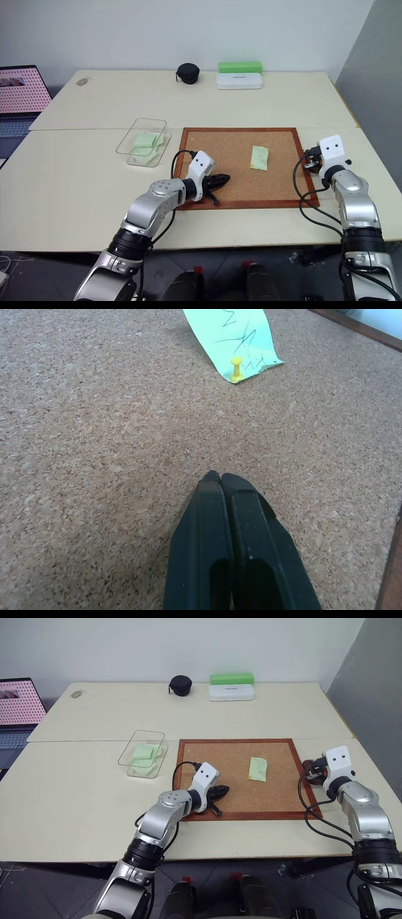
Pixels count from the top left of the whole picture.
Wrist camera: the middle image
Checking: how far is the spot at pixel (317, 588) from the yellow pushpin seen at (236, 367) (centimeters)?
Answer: Close to 11.8 centimeters.
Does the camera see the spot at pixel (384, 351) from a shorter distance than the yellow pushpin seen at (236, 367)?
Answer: no
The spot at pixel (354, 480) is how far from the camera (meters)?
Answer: It's 0.121 meters away.
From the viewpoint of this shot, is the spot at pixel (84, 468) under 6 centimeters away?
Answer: no
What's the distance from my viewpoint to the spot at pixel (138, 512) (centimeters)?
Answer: 9.5 centimeters, roughly.
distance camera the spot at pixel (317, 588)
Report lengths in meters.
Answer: Maybe 0.089 meters.
